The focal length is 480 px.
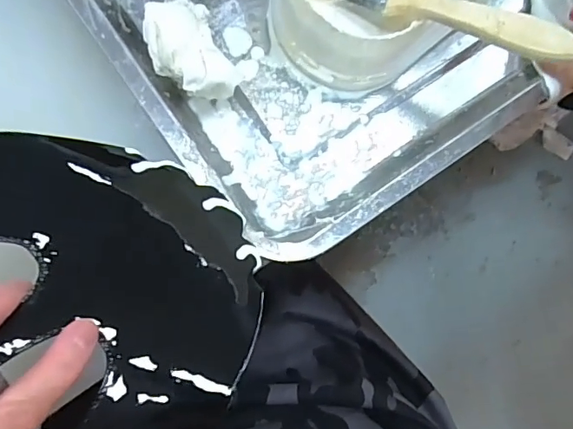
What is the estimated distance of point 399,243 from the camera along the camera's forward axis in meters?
1.09

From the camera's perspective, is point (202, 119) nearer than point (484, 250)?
Yes

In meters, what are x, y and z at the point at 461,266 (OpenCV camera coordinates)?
(0.415, 0.124, 1.105)

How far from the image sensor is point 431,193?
110.9 centimetres

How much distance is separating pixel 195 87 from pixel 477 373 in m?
1.07

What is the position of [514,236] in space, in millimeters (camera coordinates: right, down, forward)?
(549, 53, 1119)

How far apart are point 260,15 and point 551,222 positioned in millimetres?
1043

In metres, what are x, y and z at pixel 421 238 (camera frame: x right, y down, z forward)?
(0.317, 0.058, 1.101)

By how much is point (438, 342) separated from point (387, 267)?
22.1cm

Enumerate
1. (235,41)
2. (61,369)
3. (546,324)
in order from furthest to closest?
(546,324) → (235,41) → (61,369)

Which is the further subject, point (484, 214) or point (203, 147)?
point (484, 214)

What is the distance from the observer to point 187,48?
0.882 feet

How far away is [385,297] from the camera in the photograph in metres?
1.09

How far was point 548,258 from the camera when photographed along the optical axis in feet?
3.62

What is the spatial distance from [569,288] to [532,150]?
0.34 meters

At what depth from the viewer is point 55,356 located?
19.9cm

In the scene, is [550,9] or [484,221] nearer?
[550,9]

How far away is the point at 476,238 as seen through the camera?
111.2cm

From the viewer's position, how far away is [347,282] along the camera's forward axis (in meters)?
1.06

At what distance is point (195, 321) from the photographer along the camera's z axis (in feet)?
0.94

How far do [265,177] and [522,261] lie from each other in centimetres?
99.9

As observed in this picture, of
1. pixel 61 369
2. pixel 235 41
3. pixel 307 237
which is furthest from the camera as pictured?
pixel 235 41

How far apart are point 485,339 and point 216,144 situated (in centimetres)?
101.3
